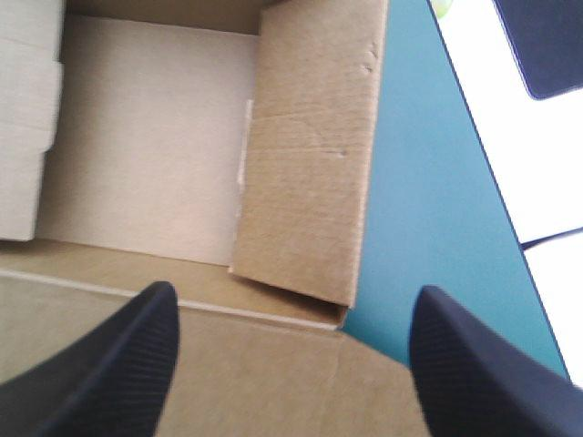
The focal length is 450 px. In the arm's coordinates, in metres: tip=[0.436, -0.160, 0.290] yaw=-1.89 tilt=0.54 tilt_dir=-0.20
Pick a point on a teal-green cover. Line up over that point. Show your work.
Teal-green cover: pixel (440, 231)
Going straight down, the gripper lands at: (310, 291)
Error right in the picture ≈ 0.096 m
Error up in the picture ≈ 0.045 m
Picture right, in the arm's axes = (cos(yaw), sin(yaw)) = (cos(-1.89), sin(-1.89)) = (-0.314, -0.949)
Picture up, in the arm's axes = (-sin(yaw), cos(yaw)) = (0.949, -0.314)
Move = error right × picture right + error up × picture up = 0.096 × (-0.314, -0.949) + 0.045 × (0.949, -0.314) = (0.013, -0.105) m
Target = tip + move = (0.436, -0.160) + (0.013, -0.105) = (0.449, -0.265) m
Distance to move = √(0.013² + (-0.105)²) = 0.106 m
Lined up before moving (within 0.02 m)? 0.106 ≥ 0.02, so no
